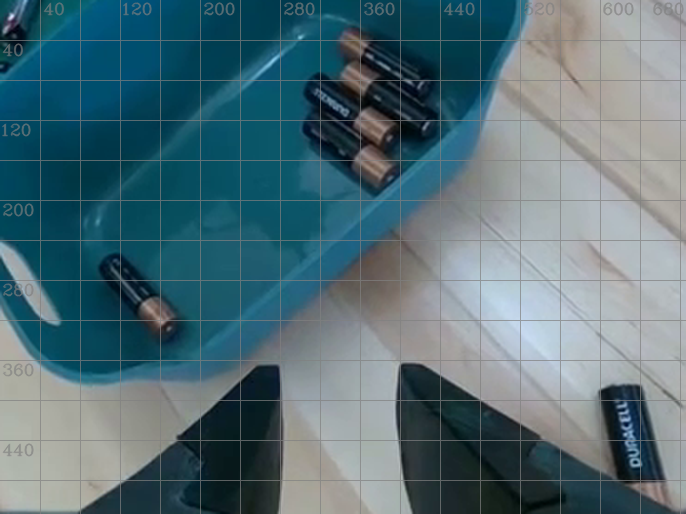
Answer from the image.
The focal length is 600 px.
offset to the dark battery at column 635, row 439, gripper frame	right 10.6 cm; down 5.7 cm; forward 7.1 cm
